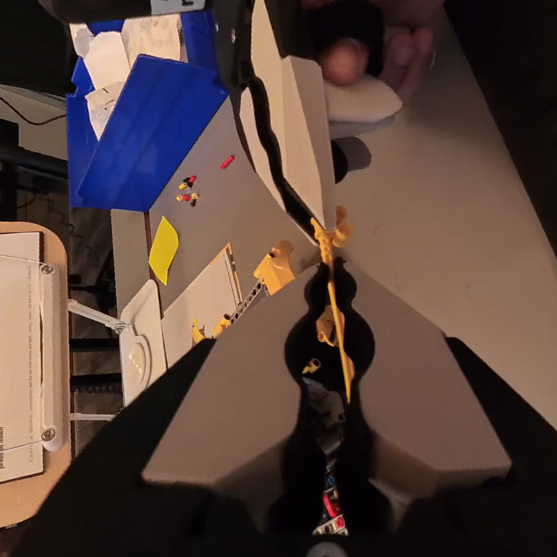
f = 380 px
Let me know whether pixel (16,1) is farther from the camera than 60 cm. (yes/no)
Yes.
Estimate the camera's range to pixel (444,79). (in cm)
I'd say 24.4 cm.
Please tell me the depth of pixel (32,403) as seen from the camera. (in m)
Its depth is about 0.454 m.
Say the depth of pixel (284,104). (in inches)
Approximately 5.9 in.
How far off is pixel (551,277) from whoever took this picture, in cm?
Pixel (551,277) sits about 18.0 cm away.
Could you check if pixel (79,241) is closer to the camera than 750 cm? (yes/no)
Yes.
